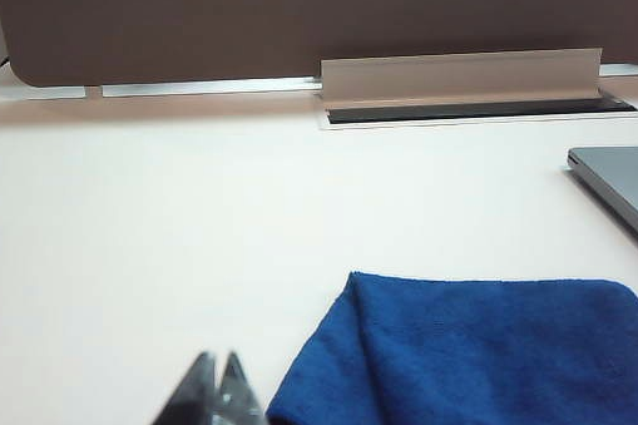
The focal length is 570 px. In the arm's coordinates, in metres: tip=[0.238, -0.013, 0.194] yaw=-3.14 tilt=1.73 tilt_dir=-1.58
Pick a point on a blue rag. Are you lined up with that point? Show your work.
Blue rag: pixel (476, 359)
Where the gripper would land if lowered straight down: below the picture
Error right in the picture ≈ 0.112 m
Error up in the picture ≈ 0.184 m
Picture right, in the arm's axes = (cos(yaw), sin(yaw)) = (cos(-3.14), sin(-3.14)) = (-1.000, -0.002)
Picture up, in the arm's axes = (-sin(yaw), cos(yaw)) = (0.002, -1.000)
Move = error right × picture right + error up × picture up = 0.112 × (-1.000, -0.002) + 0.184 × (0.002, -1.000) = (-0.112, -0.184) m
Goal = tip + move = (0.238, -0.013) + (-0.112, -0.184) = (0.126, -0.197) m
Length of the move = √((-0.112)² + (-0.184)²) = 0.215 m
Lined up (within 0.02 m)? 0.215 ≥ 0.02, so no
